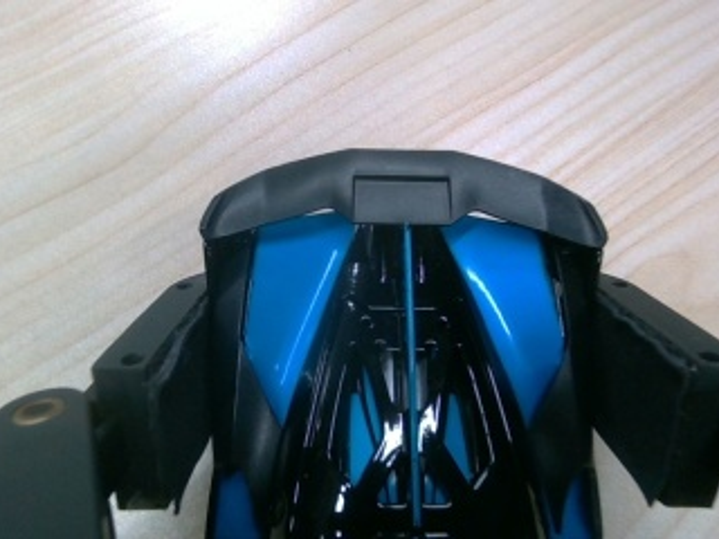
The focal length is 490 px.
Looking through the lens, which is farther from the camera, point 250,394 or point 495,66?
point 495,66

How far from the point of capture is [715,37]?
14.5cm

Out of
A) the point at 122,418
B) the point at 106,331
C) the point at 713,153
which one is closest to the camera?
the point at 122,418

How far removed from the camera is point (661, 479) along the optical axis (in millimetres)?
66

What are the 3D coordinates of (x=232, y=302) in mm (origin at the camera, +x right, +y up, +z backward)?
(-20, -5, -75)

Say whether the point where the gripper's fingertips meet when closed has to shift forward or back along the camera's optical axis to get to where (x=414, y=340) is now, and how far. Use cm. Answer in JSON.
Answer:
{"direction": "back", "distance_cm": 3.9}

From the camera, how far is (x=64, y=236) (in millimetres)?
115

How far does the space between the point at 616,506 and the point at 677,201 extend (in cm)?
7.7

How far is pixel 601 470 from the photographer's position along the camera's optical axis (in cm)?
9.6

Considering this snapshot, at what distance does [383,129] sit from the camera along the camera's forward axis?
5.08 inches

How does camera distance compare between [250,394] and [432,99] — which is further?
[432,99]

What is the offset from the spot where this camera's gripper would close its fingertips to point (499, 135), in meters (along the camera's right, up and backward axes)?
(0.030, 0.043, -0.016)

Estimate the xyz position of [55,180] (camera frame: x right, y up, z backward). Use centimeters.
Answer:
(-7.6, 2.2, -11.9)

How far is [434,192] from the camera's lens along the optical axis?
0.07 m

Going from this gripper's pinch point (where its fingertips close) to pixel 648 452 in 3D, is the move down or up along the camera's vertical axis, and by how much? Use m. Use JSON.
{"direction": "down", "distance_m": 0.018}

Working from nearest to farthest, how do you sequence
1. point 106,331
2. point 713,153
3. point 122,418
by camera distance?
point 122,418 → point 106,331 → point 713,153

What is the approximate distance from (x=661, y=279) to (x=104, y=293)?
132 millimetres

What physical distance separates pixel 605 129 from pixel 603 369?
3.19 inches

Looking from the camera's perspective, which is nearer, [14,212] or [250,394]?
[250,394]

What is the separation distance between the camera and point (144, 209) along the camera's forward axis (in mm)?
118

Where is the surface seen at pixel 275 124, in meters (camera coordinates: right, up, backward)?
(-0.022, 0.038, -0.128)

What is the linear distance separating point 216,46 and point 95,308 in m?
0.08

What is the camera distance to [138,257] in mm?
114

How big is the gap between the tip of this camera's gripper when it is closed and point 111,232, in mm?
69

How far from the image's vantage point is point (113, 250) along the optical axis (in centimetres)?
11.4

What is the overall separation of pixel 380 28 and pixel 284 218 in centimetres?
9.2
